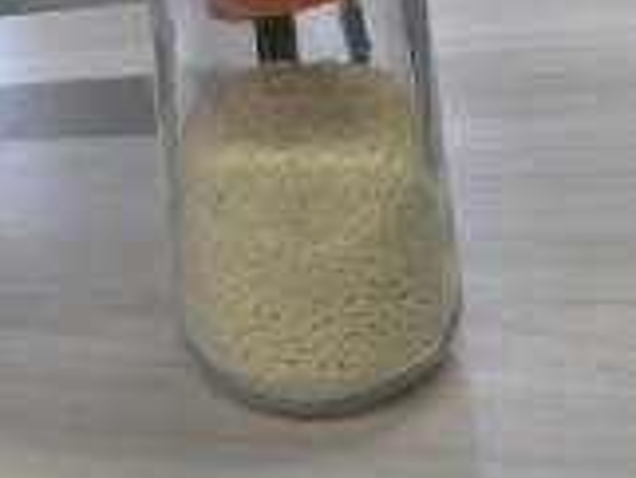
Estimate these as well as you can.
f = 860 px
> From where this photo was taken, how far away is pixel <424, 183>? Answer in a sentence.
The distance between the lens and pixel <424, 183> is 18.3 cm.
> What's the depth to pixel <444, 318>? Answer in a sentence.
Pixel <444, 318> is at a depth of 19.7 cm.
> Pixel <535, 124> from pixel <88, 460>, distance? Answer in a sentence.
A straight line from pixel <535, 124> to pixel <88, 460> would be 20.8 cm long.
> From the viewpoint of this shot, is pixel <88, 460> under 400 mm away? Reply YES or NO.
YES
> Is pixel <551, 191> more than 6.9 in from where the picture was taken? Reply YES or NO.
YES
